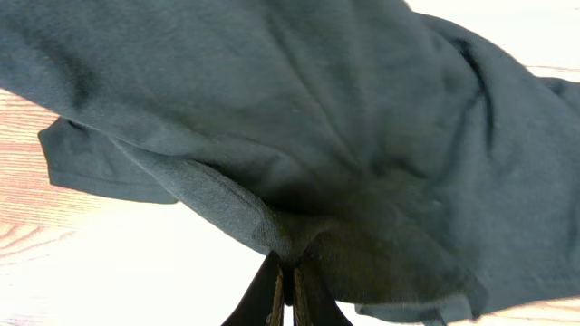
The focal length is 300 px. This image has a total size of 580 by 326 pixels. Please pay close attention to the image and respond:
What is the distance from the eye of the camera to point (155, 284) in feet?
0.954

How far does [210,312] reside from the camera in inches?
11.01

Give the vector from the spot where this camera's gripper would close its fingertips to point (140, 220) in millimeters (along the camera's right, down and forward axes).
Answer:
(-144, 23, 193)

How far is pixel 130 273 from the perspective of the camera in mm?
296

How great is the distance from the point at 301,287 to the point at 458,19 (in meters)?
0.233

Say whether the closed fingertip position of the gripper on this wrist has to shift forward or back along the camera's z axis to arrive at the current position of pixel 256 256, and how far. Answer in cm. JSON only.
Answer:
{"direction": "forward", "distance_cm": 16.9}

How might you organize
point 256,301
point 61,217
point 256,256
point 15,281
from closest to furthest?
point 256,301 < point 256,256 < point 61,217 < point 15,281

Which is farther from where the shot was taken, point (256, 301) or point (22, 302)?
point (22, 302)

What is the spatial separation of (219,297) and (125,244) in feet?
0.363

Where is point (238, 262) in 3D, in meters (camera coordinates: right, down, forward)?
(-0.044, 0.092, 0.268)

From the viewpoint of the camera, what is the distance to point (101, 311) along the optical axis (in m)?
0.309

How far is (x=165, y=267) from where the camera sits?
0.940ft

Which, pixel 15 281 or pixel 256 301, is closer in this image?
pixel 256 301

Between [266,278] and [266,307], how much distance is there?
0.013 metres

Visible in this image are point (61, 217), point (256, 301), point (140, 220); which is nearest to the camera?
point (256, 301)

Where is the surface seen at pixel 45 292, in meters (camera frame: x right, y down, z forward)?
(-0.269, 0.145, 0.324)

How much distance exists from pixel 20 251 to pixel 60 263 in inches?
2.14

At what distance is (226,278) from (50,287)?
0.213 metres

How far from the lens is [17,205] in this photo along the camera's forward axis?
1.055 feet

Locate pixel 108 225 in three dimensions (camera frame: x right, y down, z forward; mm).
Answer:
(-182, 65, 297)

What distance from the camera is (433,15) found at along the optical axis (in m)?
0.217

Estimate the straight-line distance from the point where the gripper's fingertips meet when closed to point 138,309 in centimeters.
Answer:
27.9

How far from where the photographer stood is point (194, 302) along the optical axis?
0.927 ft

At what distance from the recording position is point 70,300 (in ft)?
1.041

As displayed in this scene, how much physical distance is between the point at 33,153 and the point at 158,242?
0.558 ft
